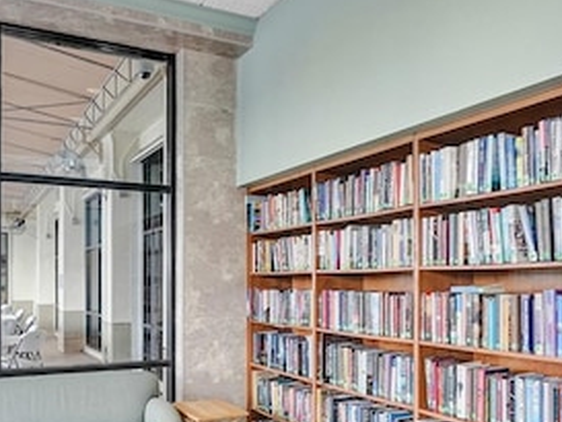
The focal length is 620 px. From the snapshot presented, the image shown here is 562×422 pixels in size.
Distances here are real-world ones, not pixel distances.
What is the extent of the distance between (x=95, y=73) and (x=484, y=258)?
3.47m

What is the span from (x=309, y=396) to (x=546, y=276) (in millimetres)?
1873

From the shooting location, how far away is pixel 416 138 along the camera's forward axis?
320 cm

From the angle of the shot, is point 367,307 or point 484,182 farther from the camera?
point 367,307

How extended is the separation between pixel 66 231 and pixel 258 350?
1.84 metres

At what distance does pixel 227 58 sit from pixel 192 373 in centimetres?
248

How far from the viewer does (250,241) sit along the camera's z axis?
4.97 meters

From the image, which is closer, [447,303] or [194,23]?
[447,303]

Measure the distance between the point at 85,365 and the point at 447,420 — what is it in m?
2.84

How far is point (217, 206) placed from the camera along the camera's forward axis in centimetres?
487

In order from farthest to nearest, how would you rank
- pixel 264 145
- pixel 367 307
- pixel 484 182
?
1. pixel 264 145
2. pixel 367 307
3. pixel 484 182

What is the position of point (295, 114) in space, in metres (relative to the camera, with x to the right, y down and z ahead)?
(0.10, -0.62, 4.15)

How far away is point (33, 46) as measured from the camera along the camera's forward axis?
4688 millimetres

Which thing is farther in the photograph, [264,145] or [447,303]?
[264,145]

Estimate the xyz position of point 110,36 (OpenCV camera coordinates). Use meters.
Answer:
(-1.21, -1.23, 4.67)

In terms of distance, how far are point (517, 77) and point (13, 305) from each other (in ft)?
12.4

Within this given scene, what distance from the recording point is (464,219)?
116 inches

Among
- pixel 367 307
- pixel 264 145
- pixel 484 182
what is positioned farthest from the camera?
pixel 264 145

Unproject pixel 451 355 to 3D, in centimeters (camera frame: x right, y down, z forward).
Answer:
(92, 78, 321)

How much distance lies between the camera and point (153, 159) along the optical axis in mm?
5139

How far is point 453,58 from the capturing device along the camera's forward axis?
9.27 feet

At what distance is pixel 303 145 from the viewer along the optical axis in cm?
402

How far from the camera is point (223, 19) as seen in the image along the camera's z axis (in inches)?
184
